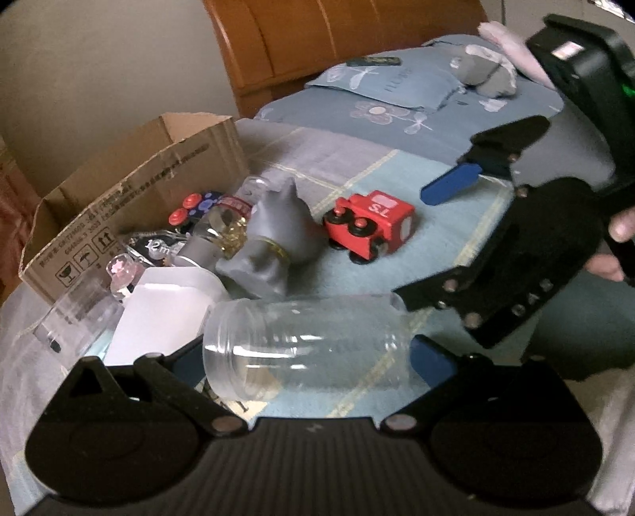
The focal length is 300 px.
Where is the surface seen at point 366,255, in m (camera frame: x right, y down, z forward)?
(0.034, -0.007, 0.193)

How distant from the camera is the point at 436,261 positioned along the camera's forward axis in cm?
19.3

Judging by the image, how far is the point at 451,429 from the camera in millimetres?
53

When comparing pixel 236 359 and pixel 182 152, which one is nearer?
pixel 236 359

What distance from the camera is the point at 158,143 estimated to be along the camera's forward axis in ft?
1.34

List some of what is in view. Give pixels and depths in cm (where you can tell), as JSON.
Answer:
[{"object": "white container", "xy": [162, 313], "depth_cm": 15.0}, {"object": "clear jar", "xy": [313, 349]}]

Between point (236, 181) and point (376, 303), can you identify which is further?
point (236, 181)

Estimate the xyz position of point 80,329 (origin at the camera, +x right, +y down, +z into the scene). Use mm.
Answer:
(-213, 57, 201)

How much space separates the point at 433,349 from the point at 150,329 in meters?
0.14

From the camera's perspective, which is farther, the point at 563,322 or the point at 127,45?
the point at 127,45

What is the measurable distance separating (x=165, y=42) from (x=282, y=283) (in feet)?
3.20

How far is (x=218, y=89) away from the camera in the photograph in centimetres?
85.7

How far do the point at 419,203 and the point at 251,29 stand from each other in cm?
80.4

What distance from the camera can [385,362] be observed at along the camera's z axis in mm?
118

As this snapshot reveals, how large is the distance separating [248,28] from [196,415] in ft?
3.09

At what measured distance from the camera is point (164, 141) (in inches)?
16.32

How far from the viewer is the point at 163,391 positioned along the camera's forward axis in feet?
0.23

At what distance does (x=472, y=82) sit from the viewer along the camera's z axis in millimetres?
642
